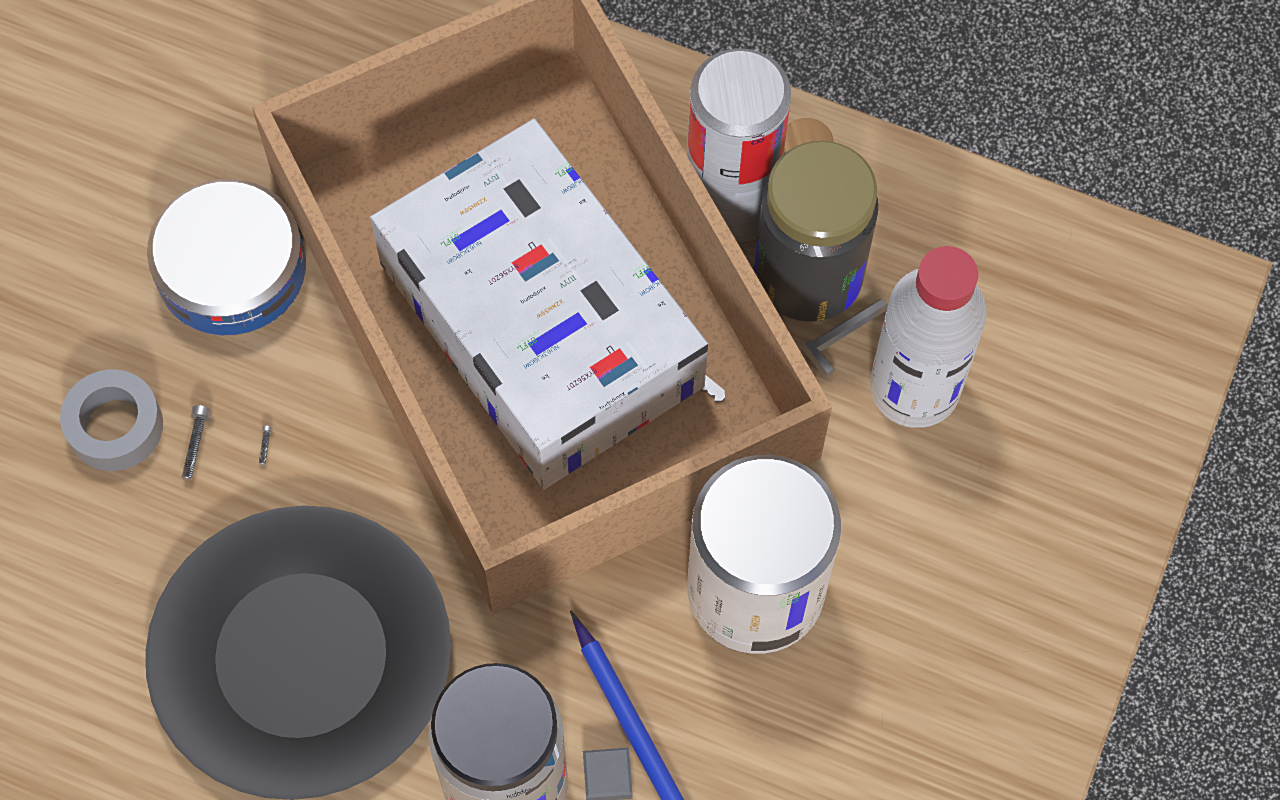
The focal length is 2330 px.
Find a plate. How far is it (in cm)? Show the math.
Position in the image: (297, 652)
Edges: (189, 760), (406, 544)
Span in pixels = sqrt((406 - 189)**2 + (760 - 544)**2) = 306 px
True span ~ 15.9 cm
Depth = focal length * true span / span in pixels = 2330 * 15.9 / 306 = 121.1 cm
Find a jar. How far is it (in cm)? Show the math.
Position in the image: (498, 737)
Edges: (429, 731), (562, 731)
Span in pixels = 562 - 429 = 133 px
True span ~ 6.2 cm
Depth = focal length * true span / span in pixels = 2330 * 6.2 / 133 = 108.6 cm
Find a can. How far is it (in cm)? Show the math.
Position in the image: (738, 132)
Edges: (688, 139), (783, 151)
Span in pixels = sqrt((783 - 688)**2 + (151 - 139)**2) = 96 px
True span ~ 5.1 cm
Depth = focal length * true span / span in pixels = 2330 * 5.1 / 96 = 123.8 cm
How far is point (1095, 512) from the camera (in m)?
1.273
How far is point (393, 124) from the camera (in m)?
1.354
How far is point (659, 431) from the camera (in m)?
1.286
